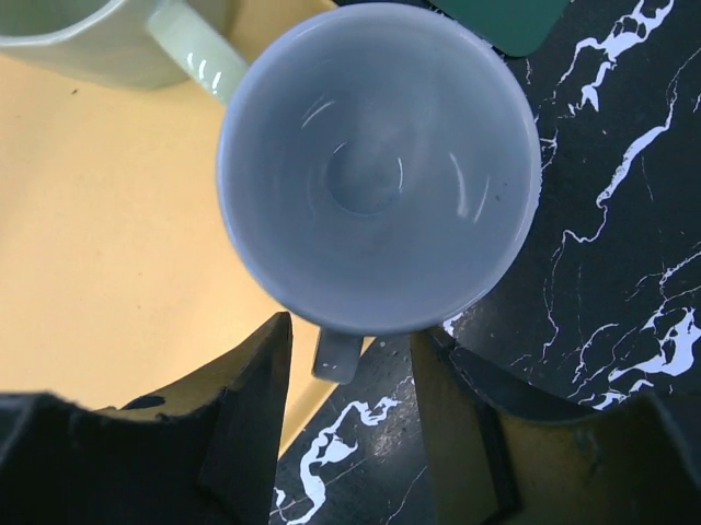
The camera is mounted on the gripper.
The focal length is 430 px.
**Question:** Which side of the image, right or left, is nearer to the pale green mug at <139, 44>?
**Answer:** left

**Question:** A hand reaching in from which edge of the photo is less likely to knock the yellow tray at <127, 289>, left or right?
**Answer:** right

